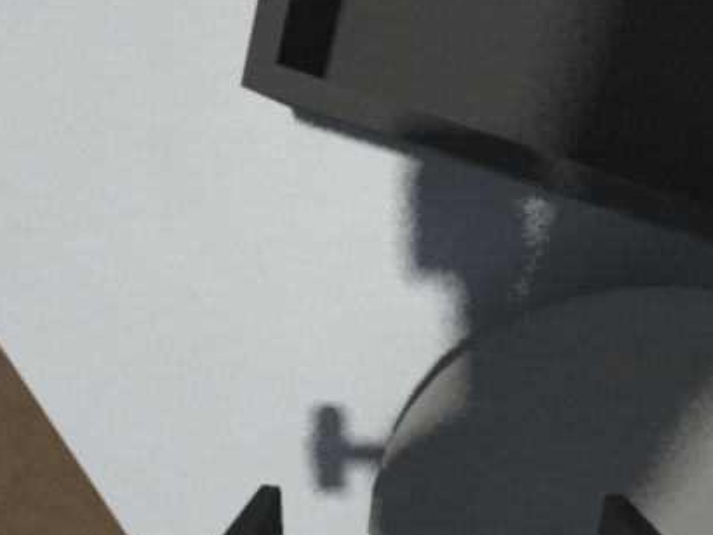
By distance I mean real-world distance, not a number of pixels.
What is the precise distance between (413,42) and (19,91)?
0.368 feet

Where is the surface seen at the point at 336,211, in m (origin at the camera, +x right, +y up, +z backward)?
(-0.005, 0.016, -0.161)

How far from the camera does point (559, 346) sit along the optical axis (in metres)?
0.143

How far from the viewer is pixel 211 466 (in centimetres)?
18.2

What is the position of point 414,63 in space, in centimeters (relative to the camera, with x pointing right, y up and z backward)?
(1.6, 5.4, -14.8)

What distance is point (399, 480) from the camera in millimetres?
153

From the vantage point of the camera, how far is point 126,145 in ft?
0.546

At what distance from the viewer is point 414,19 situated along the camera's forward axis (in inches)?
5.75

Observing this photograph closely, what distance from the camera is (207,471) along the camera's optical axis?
182 millimetres

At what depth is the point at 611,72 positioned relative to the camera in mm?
141

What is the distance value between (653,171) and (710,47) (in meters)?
0.033

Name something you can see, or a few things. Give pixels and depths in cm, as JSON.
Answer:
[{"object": "plate", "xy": [658, 429], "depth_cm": 15.4}]

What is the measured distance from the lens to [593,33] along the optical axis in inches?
5.51
